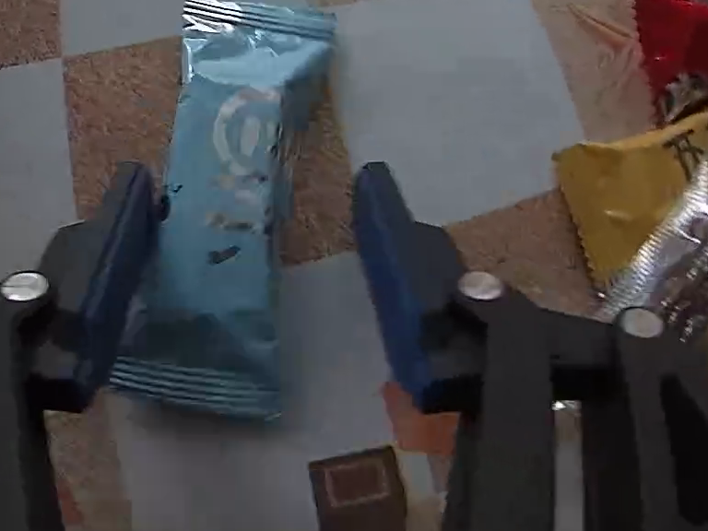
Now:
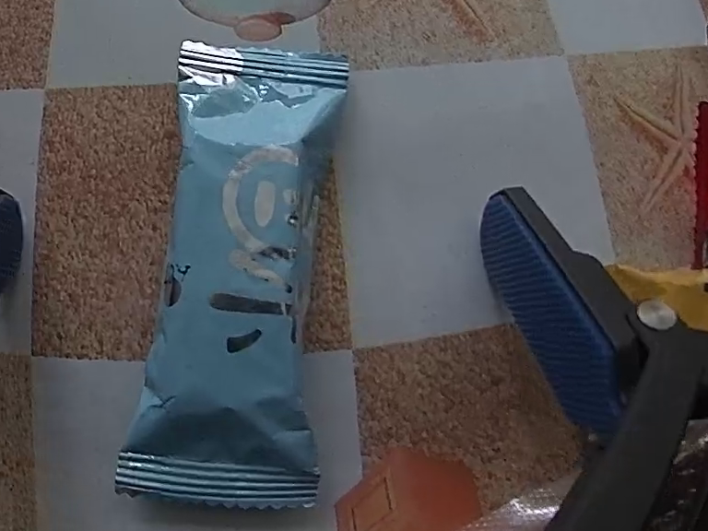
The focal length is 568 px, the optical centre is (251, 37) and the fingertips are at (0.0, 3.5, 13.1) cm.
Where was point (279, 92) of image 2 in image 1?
[271, 41]
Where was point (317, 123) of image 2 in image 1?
[301, 69]
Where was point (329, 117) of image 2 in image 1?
[313, 64]
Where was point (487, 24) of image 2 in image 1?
out of view
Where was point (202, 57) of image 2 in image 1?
[204, 7]
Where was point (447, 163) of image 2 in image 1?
[425, 79]
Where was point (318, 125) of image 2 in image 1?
[302, 71]
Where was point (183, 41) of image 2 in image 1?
out of view
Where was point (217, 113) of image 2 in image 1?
[215, 57]
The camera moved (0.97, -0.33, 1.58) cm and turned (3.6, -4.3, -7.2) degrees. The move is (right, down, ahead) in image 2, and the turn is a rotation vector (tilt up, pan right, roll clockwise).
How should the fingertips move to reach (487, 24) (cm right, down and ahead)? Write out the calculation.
Same point in image 1: out of view, so can't triangulate
Depth ≈ 13.5 cm
Right of the camera ≈ 6.0 cm
Down from the camera ≈ -0.3 cm
From the fingertips = (right, down, depth) - fingertips = (6.0, -0.3, 13.5) - (0.0, 3.5, 13.1) = (6.0, -3.8, 0.4) cm
Would the fingertips close on that exact spot? no
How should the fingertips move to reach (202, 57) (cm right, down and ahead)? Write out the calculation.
Same point in image 1: (204, 7)
Lens distortion: small
With the camera's turn undone = (204, 7) rotated by (-3.6, 4.3, 7.2) degrees = (249, 40)
Shift in x = 249 - 202 = 47 px
Pixels from centre = 249 - 251 = -2 px
Depth = (focal length * move right - pixels from centre * move ahead) / shift = (568 * 0.97 - (-2) * 1.58) / 47 = (550.96 - (-3.16)) / 47 = 554.12 / 47 = 11.8 cm
Right of the camera = (x - centre x) * depth / focal length = (202 - 251) * 11.8 / 568 = -1.0 cm
Down from the camera = (y - centre y) * depth / focal length = (57 - 37) * 11.8 / 568 = 0.4 cm
From the fingertips = (right, down, depth) - fingertips = (-1.0, 0.4, 11.8) - (0.0, 3.5, 13.1) = (-1.0, -3.1, -1.3) cm
Would the fingertips close on that exact spot? no
